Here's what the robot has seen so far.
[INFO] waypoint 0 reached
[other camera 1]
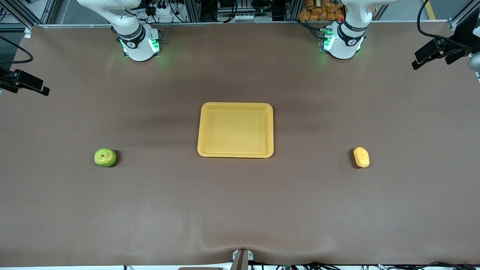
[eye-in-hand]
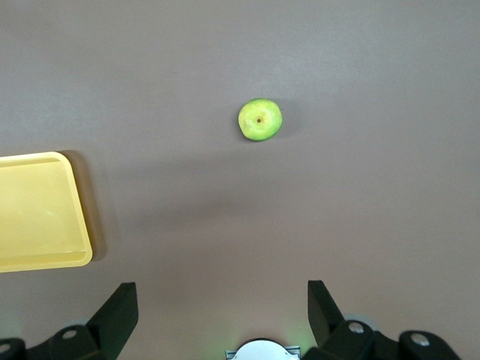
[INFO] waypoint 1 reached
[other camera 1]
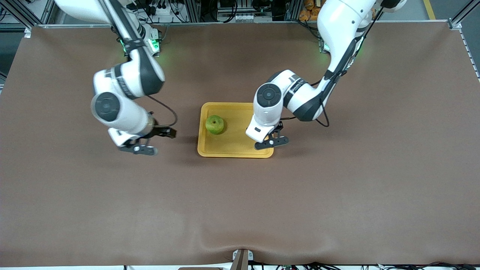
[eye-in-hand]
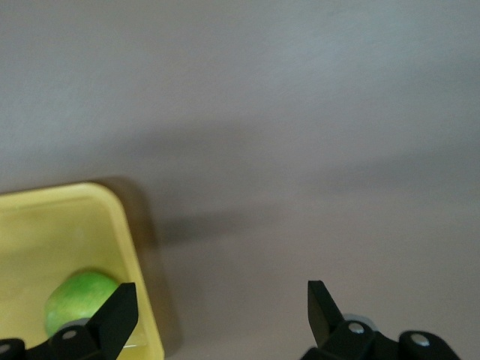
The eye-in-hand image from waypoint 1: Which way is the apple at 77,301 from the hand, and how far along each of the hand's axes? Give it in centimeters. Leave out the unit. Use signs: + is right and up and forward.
(-16.3, -8.5, 13.6)
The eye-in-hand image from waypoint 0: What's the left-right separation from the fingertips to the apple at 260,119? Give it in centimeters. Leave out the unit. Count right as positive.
4.8
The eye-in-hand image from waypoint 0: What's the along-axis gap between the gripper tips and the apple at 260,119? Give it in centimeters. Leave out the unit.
37.4
